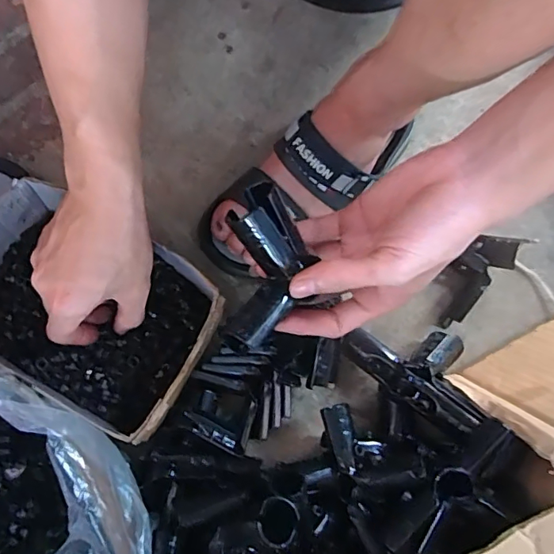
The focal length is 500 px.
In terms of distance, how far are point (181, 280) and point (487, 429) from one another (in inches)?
10.97

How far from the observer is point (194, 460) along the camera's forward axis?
16.24 inches

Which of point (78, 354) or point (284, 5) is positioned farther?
point (284, 5)

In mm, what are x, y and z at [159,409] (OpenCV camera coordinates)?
(-89, 100, 363)

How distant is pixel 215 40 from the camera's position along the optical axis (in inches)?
22.76

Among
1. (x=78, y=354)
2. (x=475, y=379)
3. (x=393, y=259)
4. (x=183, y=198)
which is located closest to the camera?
(x=393, y=259)

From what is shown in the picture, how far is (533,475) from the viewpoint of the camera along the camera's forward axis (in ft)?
1.22

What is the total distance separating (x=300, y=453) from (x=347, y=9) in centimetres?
47.5

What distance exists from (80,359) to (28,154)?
24.2cm

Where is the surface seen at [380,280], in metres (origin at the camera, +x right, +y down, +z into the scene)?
(0.059, 0.004, 0.302)

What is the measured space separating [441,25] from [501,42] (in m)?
0.04

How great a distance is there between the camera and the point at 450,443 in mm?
402

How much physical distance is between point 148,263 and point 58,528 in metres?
0.24

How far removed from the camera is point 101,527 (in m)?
0.31

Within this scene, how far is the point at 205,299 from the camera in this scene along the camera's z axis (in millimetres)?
431

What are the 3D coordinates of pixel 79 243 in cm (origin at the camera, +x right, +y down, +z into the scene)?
(-13.9, -2.3, 34.3)

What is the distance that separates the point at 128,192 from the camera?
339 mm

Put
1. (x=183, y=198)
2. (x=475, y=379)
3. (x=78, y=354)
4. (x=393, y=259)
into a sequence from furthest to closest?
(x=183, y=198) → (x=475, y=379) → (x=78, y=354) → (x=393, y=259)

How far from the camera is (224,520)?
14.26 inches

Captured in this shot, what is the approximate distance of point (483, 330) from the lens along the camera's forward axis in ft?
1.68

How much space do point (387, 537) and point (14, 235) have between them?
40.0cm

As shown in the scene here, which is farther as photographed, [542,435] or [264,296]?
[542,435]

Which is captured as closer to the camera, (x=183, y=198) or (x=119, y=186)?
(x=119, y=186)
